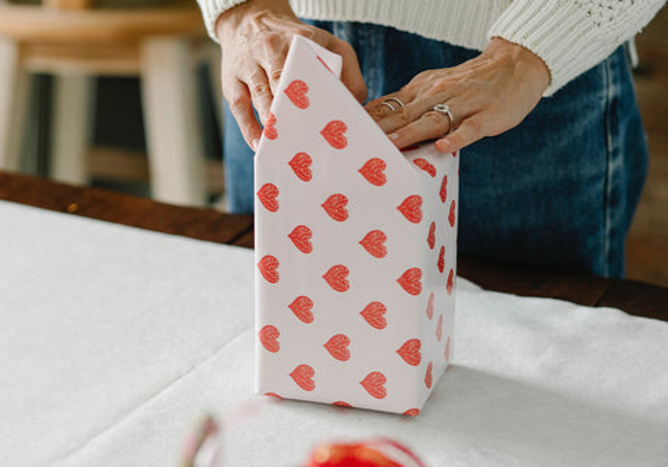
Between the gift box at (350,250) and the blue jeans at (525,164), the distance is 0.42 m.
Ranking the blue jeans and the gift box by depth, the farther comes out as the blue jeans.
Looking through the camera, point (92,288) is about 1.35 m away.
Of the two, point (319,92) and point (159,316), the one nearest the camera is point (319,92).
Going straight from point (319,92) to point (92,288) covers 0.39 m.
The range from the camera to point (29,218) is 1.50 m.
